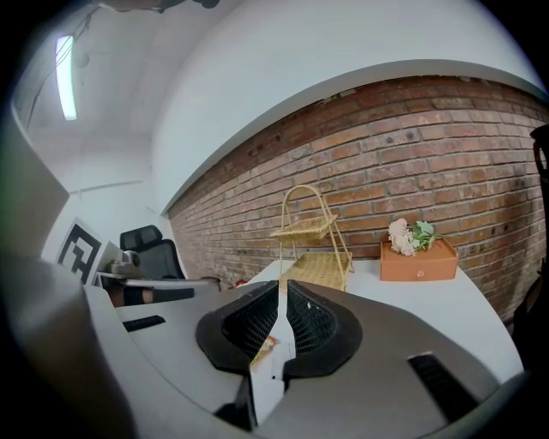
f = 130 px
How do the surface at (212, 261) and the surface at (309, 211) compare, which is closer to the camera? -> surface at (309, 211)
How do the surface at (352, 149) and the surface at (292, 310) compare, which is closer to the camera? -> surface at (292, 310)
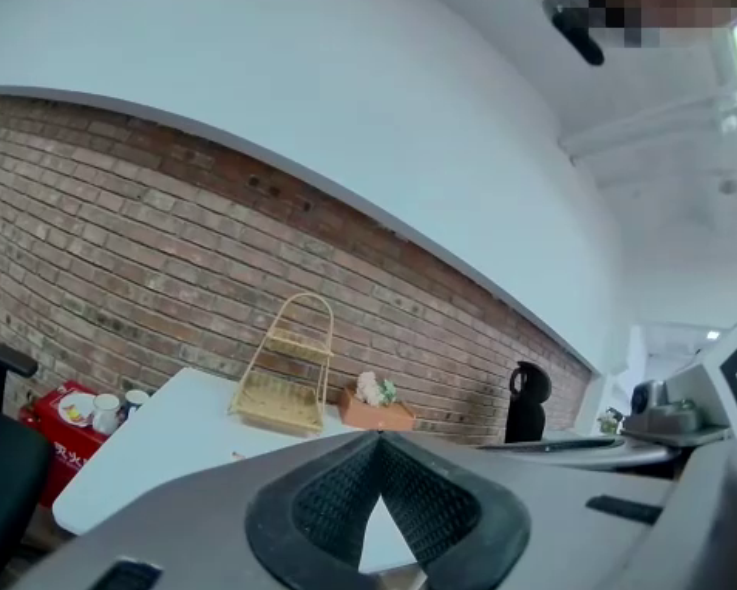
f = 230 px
How do the surface at (391, 396) and the surface at (410, 359) compare, which is closer to the camera? -> surface at (391, 396)
How do the surface at (425, 403) and the surface at (213, 190) compare, which is closer to the camera? -> surface at (213, 190)
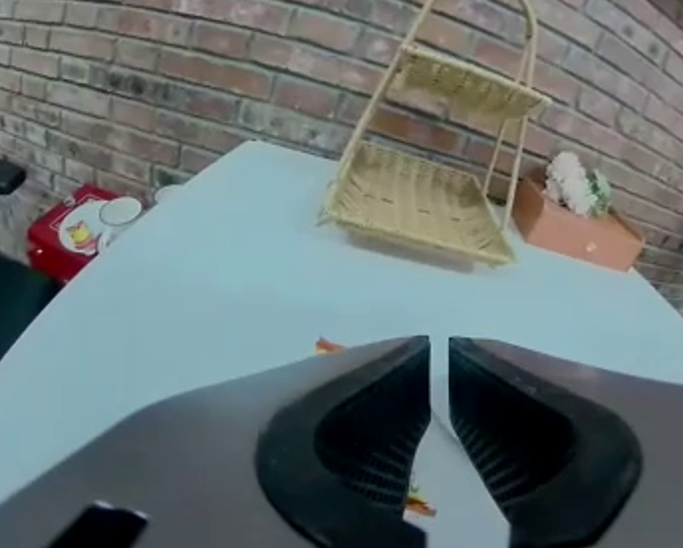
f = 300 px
How do the surface at (527, 300) and the surface at (376, 30) compare, which is closer to the camera? -> surface at (527, 300)
How do the surface at (189, 132) and the surface at (378, 6) compare, which is closer to the camera? -> surface at (378, 6)
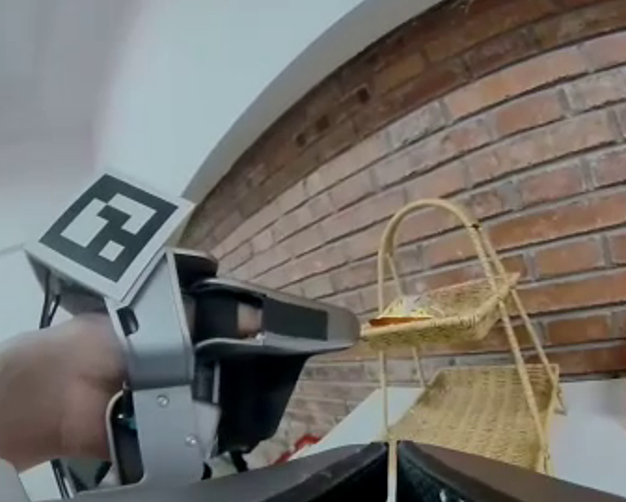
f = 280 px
How do the surface at (539, 198) and the surface at (313, 234) compare, which is closer to the camera? -> surface at (539, 198)
How do the surface at (552, 433) and the surface at (481, 135) compare, which is closer to the camera? -> surface at (552, 433)
